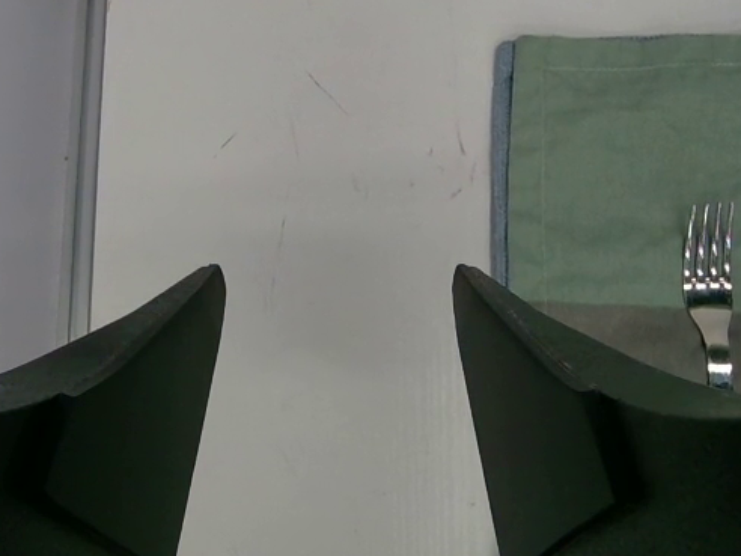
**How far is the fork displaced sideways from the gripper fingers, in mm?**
200 to the right

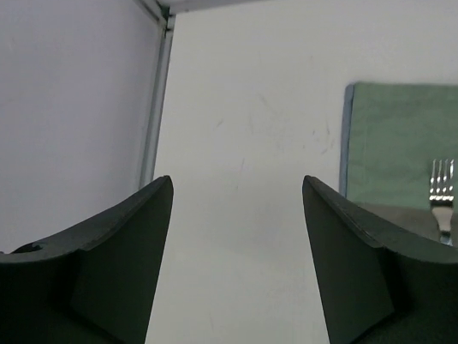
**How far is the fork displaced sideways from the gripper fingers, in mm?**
237 to the right

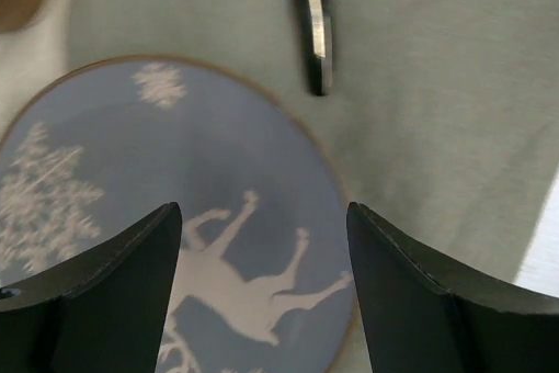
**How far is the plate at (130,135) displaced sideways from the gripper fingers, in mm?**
71 to the left

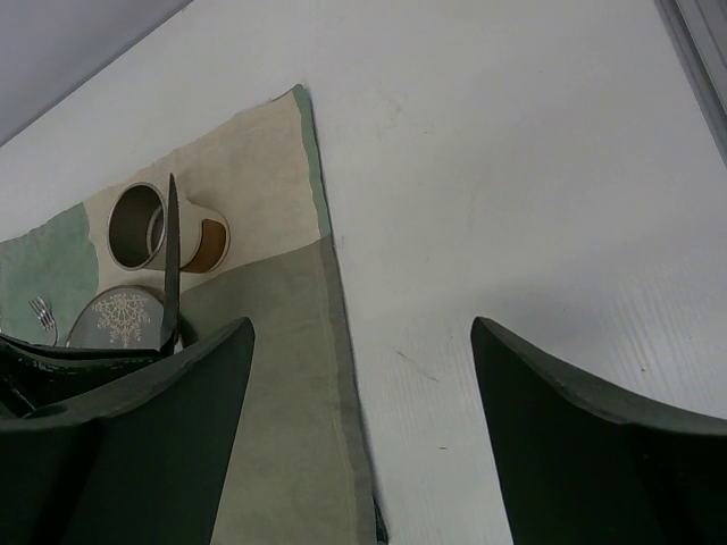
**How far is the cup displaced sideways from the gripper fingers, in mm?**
213 to the left

